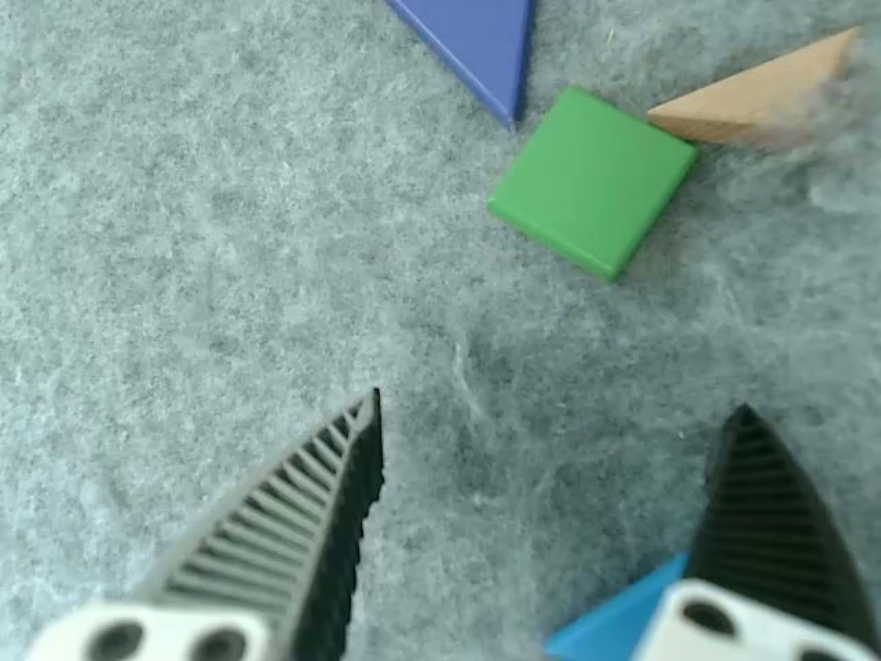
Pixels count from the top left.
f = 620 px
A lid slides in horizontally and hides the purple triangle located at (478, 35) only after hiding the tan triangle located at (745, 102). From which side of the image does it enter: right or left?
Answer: right
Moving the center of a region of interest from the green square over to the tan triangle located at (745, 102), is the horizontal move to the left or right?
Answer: right
